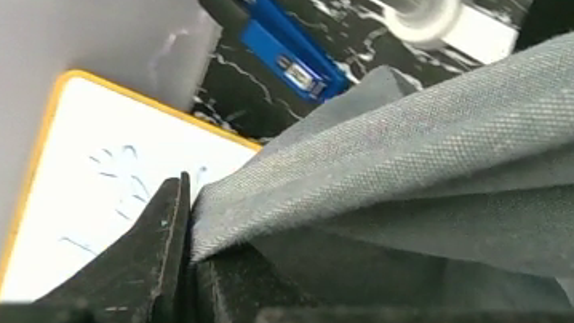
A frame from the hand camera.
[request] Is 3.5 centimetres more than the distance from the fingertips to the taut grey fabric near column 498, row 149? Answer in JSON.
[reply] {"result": false}
